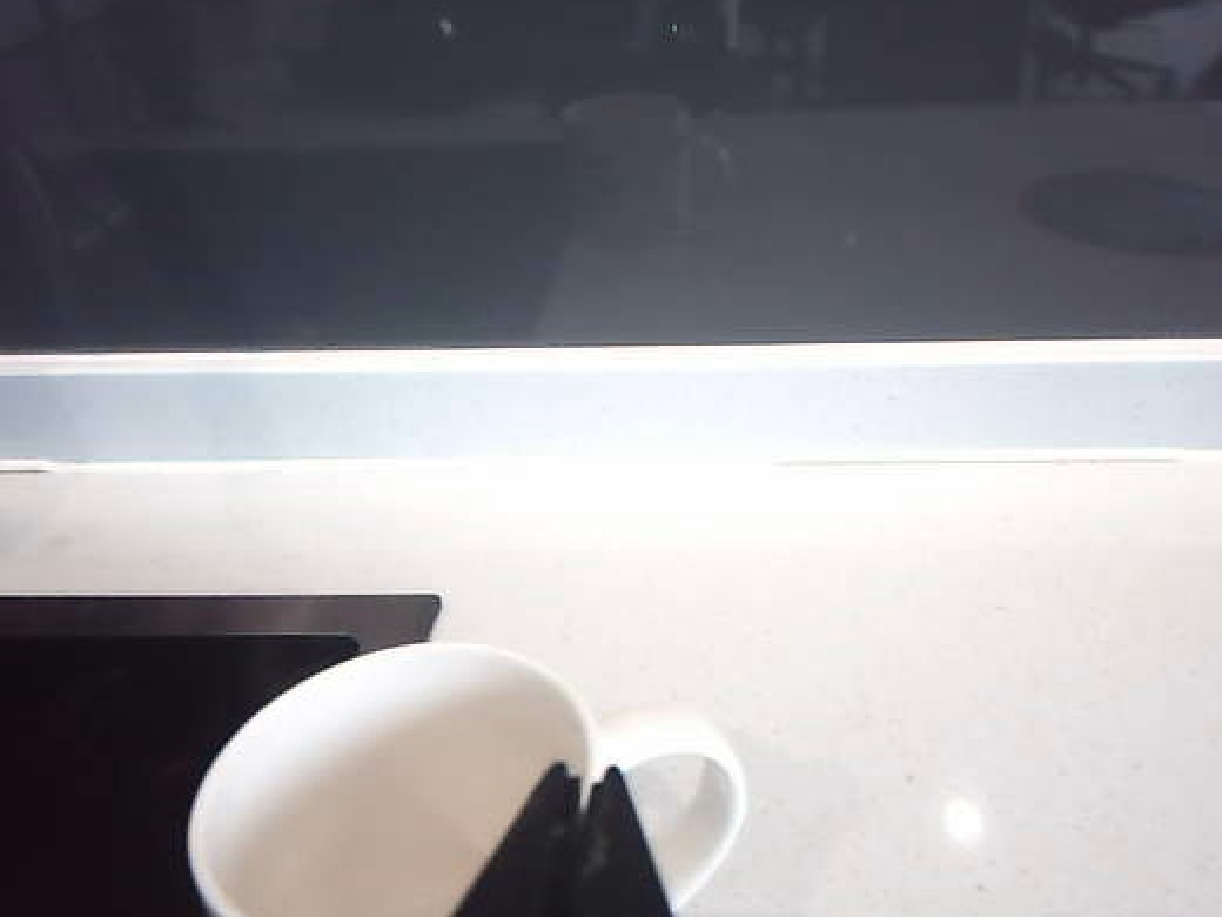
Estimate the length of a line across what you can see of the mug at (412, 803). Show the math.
Physical span ≈ 12.0 cm
Opposite edges: (190, 851), (723, 737)
Span in pixels = √((723 − 190)² + (851 − 737)²) = 545 px
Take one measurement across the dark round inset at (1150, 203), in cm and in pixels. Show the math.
Physical span ≈ 3.6 cm
Opposite edges: (1146, 253), (1153, 174)
Span in pixels = √((1153 − 1146)² + (253 − 174)²) = 79 px
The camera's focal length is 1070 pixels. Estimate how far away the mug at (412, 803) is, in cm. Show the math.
Distance from the camera = focal length × physical span / span in pixels = 1070 × 12.0 / 545 = 23.6 cm
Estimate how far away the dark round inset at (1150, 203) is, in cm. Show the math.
Distance from the camera = focal length × physical span / span in pixels = 1070 × 3.6 / 79 = 48.8 cm
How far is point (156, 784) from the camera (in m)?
0.345
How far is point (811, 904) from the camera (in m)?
0.304
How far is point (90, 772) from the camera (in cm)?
35.0
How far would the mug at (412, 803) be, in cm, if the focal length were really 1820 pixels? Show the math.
Distance from the camera = focal length × physical span / span in pixels = 1820 × 12.0 / 545 = 40.1 cm
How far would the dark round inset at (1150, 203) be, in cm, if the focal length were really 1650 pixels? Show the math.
Distance from the camera = focal length × physical span / span in pixels = 1650 × 3.6 / 79 = 75.2 cm
